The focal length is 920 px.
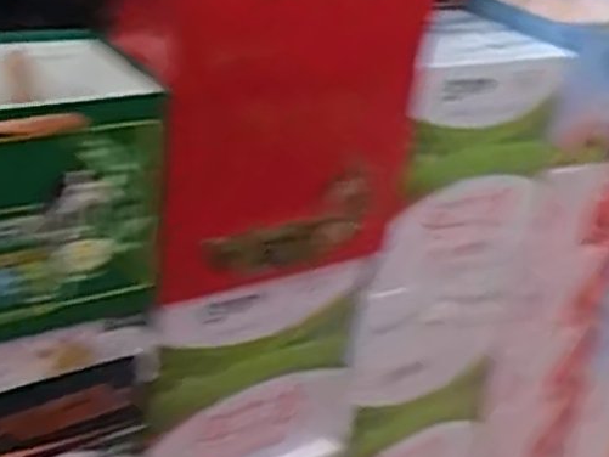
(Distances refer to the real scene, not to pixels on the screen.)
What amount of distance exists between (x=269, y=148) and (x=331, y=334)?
11.17 inches

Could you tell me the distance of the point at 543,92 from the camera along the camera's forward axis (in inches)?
44.10

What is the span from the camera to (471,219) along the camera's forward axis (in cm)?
112.7

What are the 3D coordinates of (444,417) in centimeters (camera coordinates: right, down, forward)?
(19.1, 25.7, 126.3)

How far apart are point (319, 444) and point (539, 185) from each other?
442 millimetres

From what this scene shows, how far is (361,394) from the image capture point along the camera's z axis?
113.2 centimetres

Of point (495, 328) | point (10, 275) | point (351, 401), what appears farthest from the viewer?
point (495, 328)

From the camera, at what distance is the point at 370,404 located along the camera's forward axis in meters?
1.151

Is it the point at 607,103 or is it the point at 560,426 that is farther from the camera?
the point at 560,426

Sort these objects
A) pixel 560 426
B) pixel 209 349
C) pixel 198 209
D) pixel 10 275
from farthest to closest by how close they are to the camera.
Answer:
1. pixel 560 426
2. pixel 209 349
3. pixel 198 209
4. pixel 10 275

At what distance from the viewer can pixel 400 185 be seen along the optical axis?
3.294 feet

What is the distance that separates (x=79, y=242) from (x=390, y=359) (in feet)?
1.572

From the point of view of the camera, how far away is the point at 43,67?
0.868 metres

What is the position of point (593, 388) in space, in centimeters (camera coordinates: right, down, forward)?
(48.5, 26.7, 153.6)

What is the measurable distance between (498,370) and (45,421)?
2.234 feet

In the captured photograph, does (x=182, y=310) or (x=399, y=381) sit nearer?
(x=182, y=310)

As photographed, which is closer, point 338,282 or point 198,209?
point 198,209

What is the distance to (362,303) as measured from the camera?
1.062m

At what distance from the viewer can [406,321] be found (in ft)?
3.698

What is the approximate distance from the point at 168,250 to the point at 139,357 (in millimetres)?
116

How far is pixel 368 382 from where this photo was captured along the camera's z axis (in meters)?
1.130

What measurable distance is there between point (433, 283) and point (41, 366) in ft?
1.619

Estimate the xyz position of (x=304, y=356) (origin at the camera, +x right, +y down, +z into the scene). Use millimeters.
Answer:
(1, 143, 1041)
